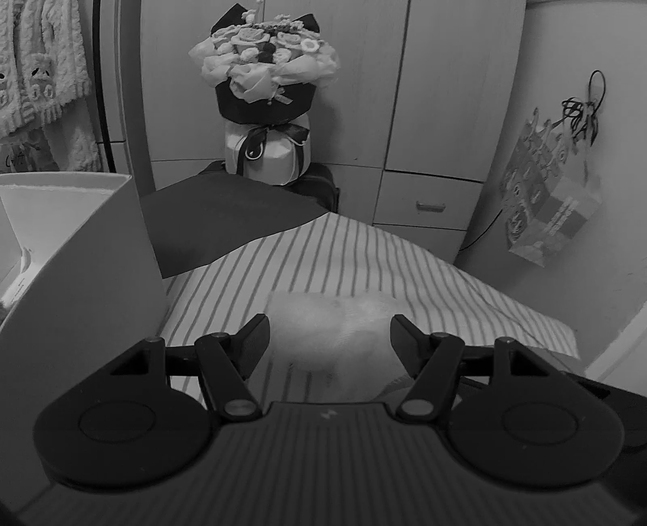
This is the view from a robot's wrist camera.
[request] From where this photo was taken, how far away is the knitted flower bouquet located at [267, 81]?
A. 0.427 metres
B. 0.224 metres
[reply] A. 0.427 metres
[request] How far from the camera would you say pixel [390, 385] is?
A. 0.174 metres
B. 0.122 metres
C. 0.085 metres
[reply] A. 0.174 metres
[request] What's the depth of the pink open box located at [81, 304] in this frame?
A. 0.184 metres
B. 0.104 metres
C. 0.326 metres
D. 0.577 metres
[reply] B. 0.104 metres
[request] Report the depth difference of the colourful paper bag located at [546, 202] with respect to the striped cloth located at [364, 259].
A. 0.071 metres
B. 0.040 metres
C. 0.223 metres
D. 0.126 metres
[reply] D. 0.126 metres
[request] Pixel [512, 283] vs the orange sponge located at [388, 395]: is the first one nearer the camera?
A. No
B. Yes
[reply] A. No
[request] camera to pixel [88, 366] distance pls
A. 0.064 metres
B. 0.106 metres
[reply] B. 0.106 metres
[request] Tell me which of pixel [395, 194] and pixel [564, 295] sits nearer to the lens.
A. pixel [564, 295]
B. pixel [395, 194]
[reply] A. pixel [564, 295]
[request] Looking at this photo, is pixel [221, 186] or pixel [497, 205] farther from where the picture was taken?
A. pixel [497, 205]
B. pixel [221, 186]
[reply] A. pixel [497, 205]
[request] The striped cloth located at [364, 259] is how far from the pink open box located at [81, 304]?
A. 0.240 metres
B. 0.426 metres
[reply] A. 0.240 metres
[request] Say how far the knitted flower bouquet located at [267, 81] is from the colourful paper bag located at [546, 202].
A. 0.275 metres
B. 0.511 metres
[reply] B. 0.511 metres
